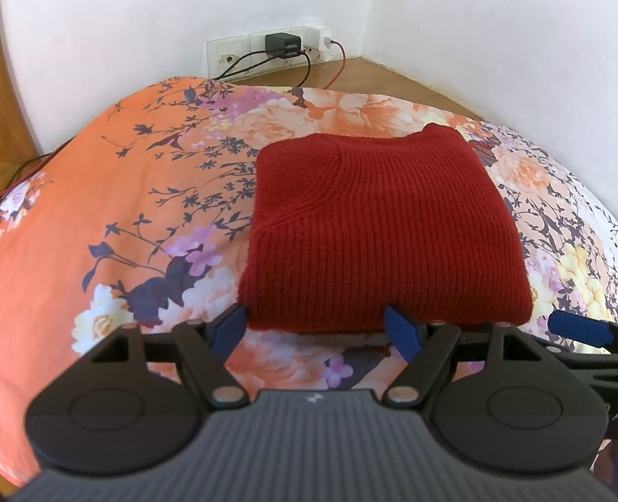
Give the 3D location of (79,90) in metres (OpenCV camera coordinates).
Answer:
(-0.354, -0.238, 0.303)

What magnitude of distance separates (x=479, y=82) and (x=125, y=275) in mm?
675

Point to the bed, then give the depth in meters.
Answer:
[90, 212], 0.269 meters

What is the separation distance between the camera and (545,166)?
1.265 feet

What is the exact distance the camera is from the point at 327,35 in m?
0.48

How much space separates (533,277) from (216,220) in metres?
0.35

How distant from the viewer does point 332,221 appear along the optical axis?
6.65 inches

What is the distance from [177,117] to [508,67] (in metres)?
0.60

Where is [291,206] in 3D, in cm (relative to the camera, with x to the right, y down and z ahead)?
(-1.1, -2.7, 18.2)

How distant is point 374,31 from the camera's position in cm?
57.3

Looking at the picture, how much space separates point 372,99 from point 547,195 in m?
0.33

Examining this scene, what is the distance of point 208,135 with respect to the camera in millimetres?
368

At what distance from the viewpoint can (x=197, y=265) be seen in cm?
24.7

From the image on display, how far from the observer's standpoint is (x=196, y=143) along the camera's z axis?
35.7 centimetres

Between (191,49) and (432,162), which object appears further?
(191,49)

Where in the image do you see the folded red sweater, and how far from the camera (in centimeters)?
[375, 237], 16.0 centimeters

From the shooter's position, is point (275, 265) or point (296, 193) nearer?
point (275, 265)

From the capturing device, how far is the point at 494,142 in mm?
432

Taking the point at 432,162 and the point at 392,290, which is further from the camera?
the point at 432,162
